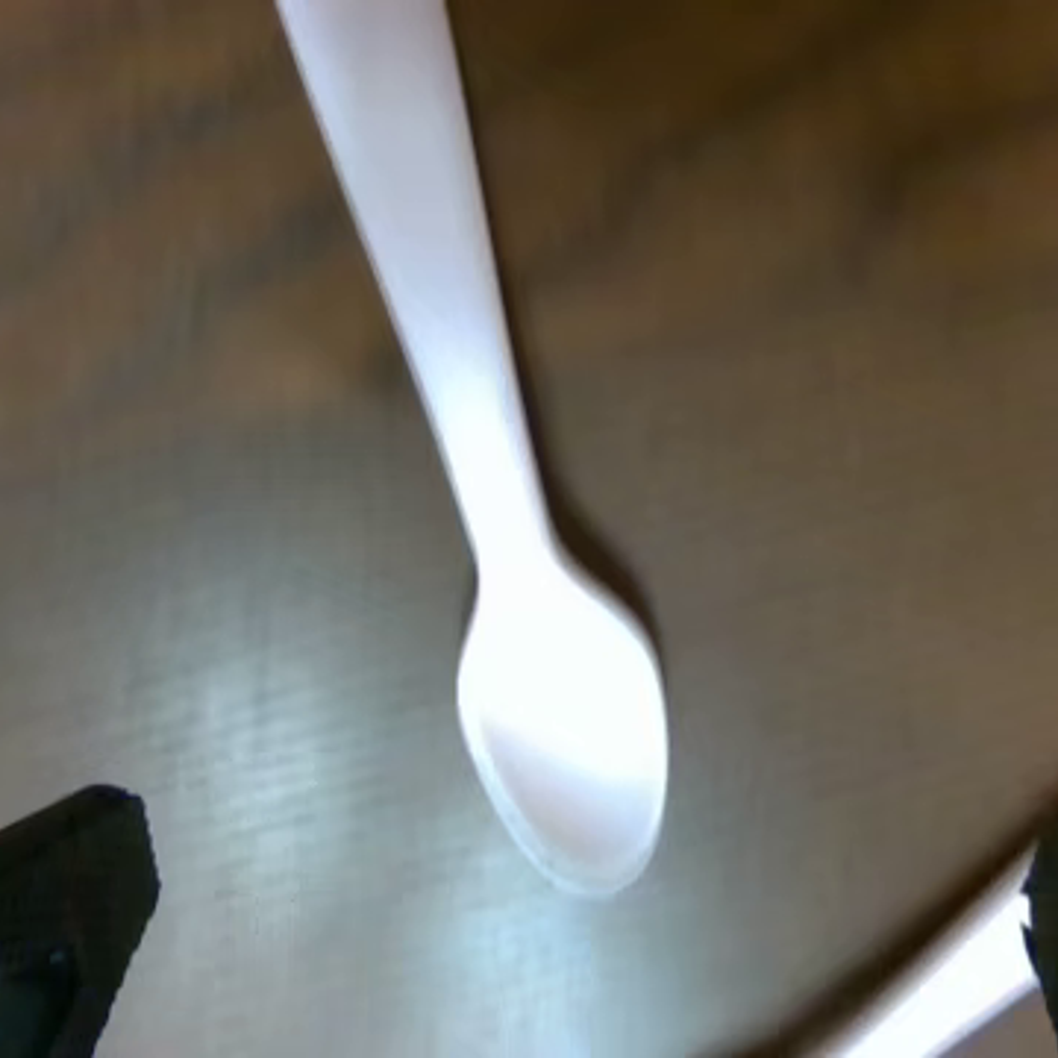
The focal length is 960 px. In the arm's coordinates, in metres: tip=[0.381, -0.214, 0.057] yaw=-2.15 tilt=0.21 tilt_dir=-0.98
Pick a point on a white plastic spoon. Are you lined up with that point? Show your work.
White plastic spoon: pixel (562, 680)
Where the gripper would land: (552, 652)
Offset right in the picture ≈ 0.001 m
Offset up in the picture ≈ -0.005 m
Picture right, in the arm's axes = (cos(yaw), sin(yaw)) = (cos(-2.15), sin(-2.15)) = (-0.547, -0.837)
Picture up, in the arm's axes = (-sin(yaw), cos(yaw)) = (0.837, -0.547)
Move = offset right × picture right + offset up × picture up = 0.001 × (-0.547, -0.837) + (-0.005) × (0.837, -0.547) = (-0.005, 0.002) m
Target = tip + move = (0.381, -0.214) + (-0.005, 0.002) = (0.376, -0.212) m
Distance to move = √((-0.005)² + 0.002²) = 0.005 m
Lined up (within 0.02 m)? 0.005 < 0.02, so yes
